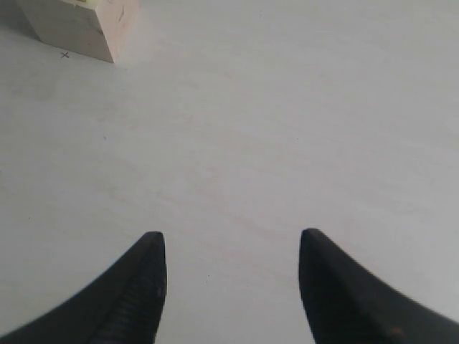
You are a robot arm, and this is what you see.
How far past the fingertips, in the pointing direction, is the large pale cube located at (x=90, y=28)? A rough figure will do. Don't use digits. -> Twenty-five centimetres.
distance left right from fingers to the large pale cube located at (x=90, y=28)? A rough figure will do. Don't use digits. -> Thirteen centimetres left.
